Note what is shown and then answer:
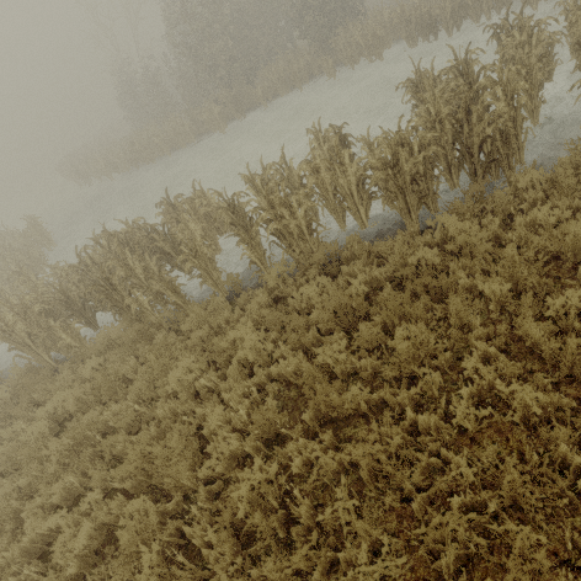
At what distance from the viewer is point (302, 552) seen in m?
3.81

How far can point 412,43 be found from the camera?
59.6ft

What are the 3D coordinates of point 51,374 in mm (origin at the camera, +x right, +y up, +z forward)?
(-5824, -2075, 10010)

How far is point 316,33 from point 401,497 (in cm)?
2569

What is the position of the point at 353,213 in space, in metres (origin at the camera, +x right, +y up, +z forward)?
(1.37, 1.63, 8.32)

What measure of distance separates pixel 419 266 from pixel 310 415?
116 inches

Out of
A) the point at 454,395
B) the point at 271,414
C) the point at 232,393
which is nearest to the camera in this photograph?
the point at 454,395

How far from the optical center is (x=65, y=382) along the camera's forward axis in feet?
28.4

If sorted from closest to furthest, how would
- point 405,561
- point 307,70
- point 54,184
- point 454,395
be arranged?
point 405,561 < point 454,395 < point 307,70 < point 54,184

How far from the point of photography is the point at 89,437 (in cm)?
706

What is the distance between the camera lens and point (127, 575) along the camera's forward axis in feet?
15.2

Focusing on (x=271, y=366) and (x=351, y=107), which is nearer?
(x=271, y=366)

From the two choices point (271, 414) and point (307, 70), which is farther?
point (307, 70)

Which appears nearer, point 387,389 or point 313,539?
point 313,539

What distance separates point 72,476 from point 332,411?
4.41m

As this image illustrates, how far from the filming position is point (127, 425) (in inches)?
275

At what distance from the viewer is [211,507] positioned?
200 inches

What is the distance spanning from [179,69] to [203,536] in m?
31.9

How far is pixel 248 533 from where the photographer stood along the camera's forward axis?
4565 millimetres

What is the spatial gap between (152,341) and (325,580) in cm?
627

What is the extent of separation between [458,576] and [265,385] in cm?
366

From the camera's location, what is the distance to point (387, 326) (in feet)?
19.6

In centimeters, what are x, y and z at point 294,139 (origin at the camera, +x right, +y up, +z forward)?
(23, 626, 1647)
